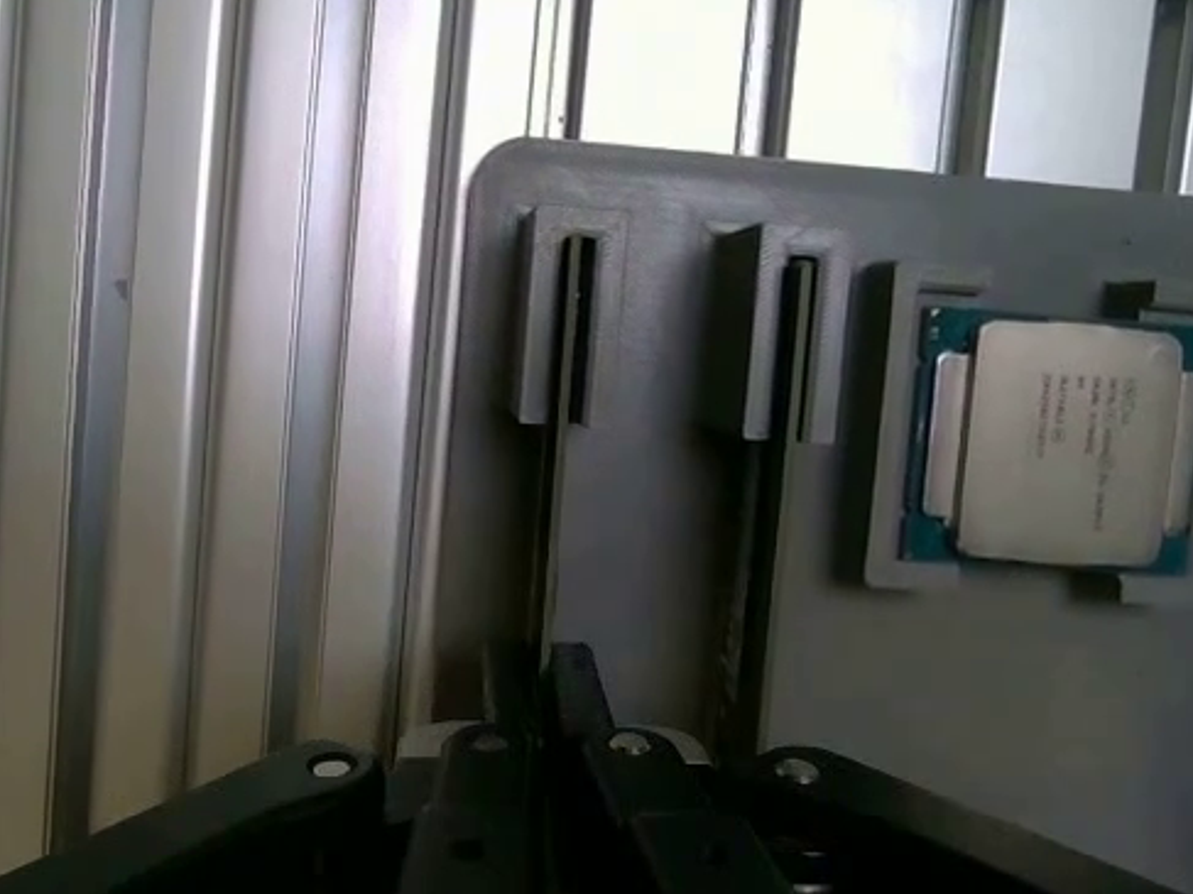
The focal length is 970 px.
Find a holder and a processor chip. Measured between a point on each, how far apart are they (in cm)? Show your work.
Holder: pixel (657, 581), depth: about 17.7 cm
Processor chip: pixel (1059, 437), depth: about 16.4 cm
Gap across the image: about 7.2 cm
Depth gap = 17.7 - 16.4 = 1.3 cm
Distance = sqrt(gap across the image^2 + depth gap^2) = sqrt(7.2^2 + 1.3^2) = 7.3 cm
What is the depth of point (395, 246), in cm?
18.0
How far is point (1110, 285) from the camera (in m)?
0.176
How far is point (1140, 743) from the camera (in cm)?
18.2
